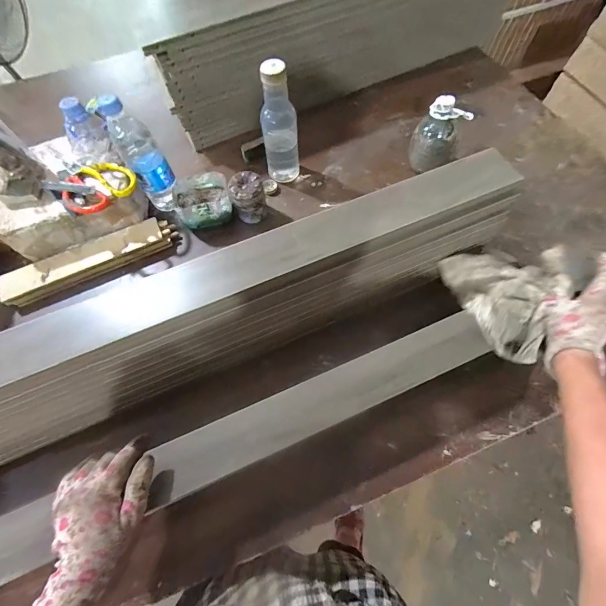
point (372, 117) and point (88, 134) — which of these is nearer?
point (88, 134)

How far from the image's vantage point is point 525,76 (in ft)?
5.94

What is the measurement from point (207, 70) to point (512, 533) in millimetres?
1561

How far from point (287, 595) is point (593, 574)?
255 mm

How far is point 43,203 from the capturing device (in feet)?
1.76

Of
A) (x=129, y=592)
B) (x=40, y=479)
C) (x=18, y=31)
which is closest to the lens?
(x=129, y=592)

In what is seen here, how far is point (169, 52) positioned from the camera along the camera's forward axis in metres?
0.55

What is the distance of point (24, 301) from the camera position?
570 mm

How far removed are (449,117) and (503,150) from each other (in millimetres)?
209

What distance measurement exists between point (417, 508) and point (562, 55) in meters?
2.41

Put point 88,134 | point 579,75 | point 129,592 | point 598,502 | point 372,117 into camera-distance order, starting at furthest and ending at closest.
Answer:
point 579,75 → point 372,117 → point 88,134 → point 129,592 → point 598,502

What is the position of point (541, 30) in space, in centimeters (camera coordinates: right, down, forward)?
(123.5, -141.2, 165.5)

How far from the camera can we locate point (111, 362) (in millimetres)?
361

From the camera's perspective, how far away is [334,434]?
0.49m

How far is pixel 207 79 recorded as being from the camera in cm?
61.6

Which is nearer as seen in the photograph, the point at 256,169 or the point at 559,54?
the point at 256,169

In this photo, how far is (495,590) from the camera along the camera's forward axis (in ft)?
3.27

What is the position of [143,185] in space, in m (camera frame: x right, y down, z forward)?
(-0.293, -0.217, 0.588)

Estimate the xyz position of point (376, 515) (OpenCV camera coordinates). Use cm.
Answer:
(24.6, 71.1, 106.7)

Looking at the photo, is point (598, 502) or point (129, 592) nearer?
point (598, 502)

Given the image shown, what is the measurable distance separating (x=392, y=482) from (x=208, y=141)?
750mm

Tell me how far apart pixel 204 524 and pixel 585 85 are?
6.510 ft

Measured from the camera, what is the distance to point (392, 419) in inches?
19.10
